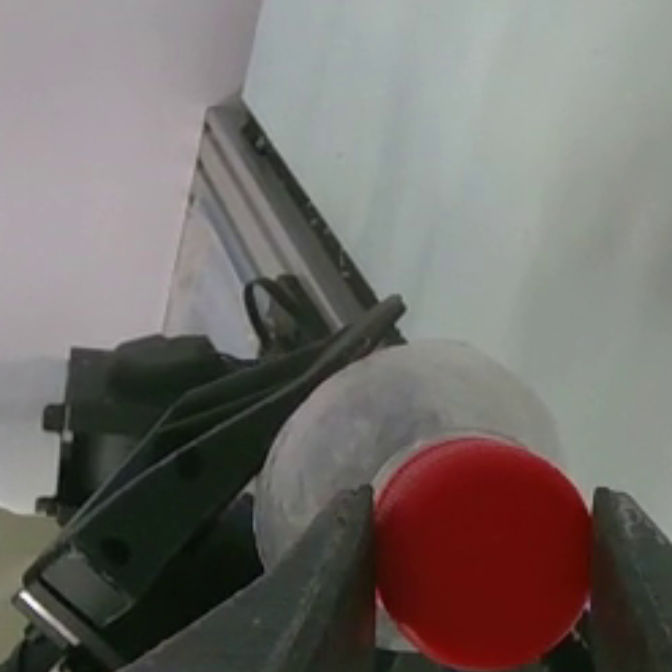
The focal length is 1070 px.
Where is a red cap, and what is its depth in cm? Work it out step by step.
Pixel: (480, 523)
Edges: (482, 439), (482, 670)
Span in pixels = 670 - 439 = 231 px
Actual span ~ 3.1 cm
Distance from the camera = focal length * actual span / span in pixels = 1070 * 3.1 / 231 = 14.4 cm
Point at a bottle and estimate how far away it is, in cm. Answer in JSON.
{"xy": [493, 578], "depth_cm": 14.1}
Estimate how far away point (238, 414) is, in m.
0.284
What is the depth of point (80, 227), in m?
0.808
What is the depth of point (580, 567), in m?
0.142
